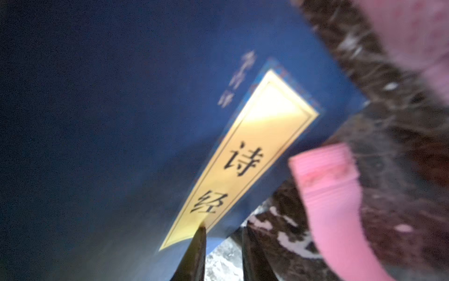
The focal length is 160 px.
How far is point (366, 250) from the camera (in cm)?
6.5
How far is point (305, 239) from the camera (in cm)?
8.0
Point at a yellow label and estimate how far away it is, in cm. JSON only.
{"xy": [276, 114], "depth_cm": 5.8}
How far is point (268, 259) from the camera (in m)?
0.092
